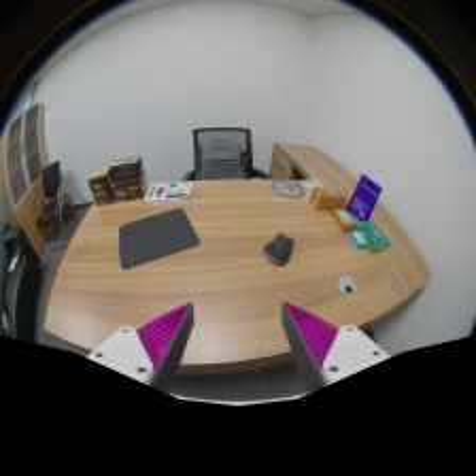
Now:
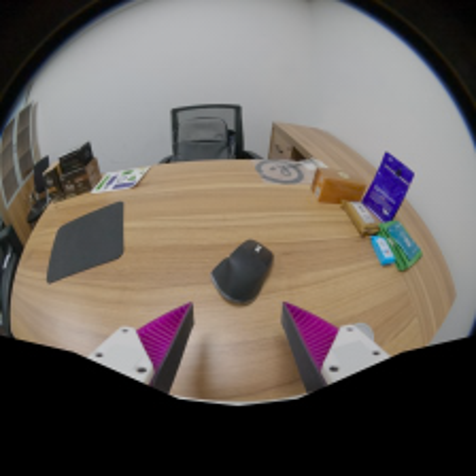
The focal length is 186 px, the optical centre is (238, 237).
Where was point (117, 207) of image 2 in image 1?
[180, 212]
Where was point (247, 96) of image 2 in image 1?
[248, 114]
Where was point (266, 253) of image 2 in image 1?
[291, 239]
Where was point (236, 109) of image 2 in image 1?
[247, 132]
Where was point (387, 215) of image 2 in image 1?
[363, 217]
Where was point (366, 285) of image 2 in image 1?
[348, 258]
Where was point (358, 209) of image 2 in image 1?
[341, 214]
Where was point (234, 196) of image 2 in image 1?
[263, 207]
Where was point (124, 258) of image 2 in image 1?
[201, 245]
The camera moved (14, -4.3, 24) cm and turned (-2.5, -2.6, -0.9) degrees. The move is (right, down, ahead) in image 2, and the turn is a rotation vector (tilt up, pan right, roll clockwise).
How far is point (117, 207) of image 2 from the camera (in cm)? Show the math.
In image 1: (180, 212)
Lens distortion: too large to triangulate
Estimated depth ≈ 41.5 cm
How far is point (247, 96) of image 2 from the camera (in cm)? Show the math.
In image 1: (248, 114)
Lens distortion: too large to triangulate
Estimated depth ≈ 127.3 cm
